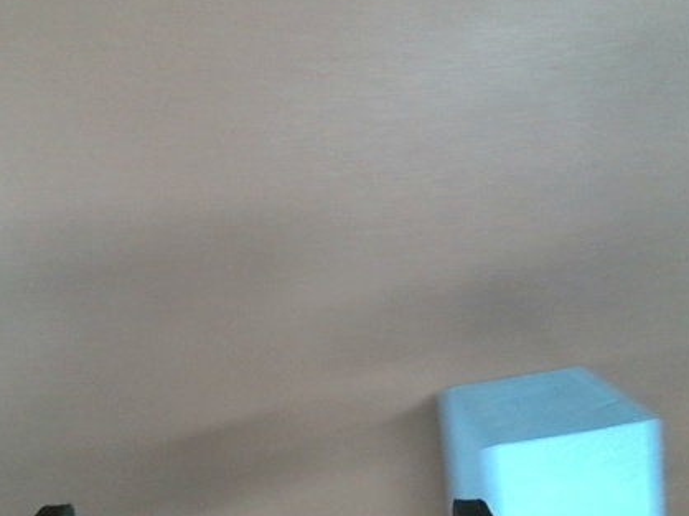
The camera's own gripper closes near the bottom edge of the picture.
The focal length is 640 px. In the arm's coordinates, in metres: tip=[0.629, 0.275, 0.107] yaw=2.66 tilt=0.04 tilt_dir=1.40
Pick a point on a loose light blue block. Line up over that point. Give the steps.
Loose light blue block: pixel (553, 477)
Going straight down, the gripper lands at: (276, 382)
Error right in the image ≈ 0.098 m
Error up in the image ≈ -0.020 m
Image right, in the arm's axes = (cos(yaw), sin(yaw)) = (cos(2.66), sin(2.66)) = (-0.886, 0.463)
Image up, in the arm's axes = (-sin(yaw), cos(yaw)) = (-0.463, -0.886)
Move = error right · image right + error up · image up = 0.098 · (-0.886, 0.463) + (-0.020) · (-0.463, -0.886) = (-0.078, 0.063) m
New position = tip + move = (0.629, 0.275) + (-0.078, 0.063) = (0.551, 0.338) m
Length of the move = √((-0.078)² + 0.063²) = 0.100 m
Lined up before moving (within 0.02 m)? 0.100 ≥ 0.02, so no
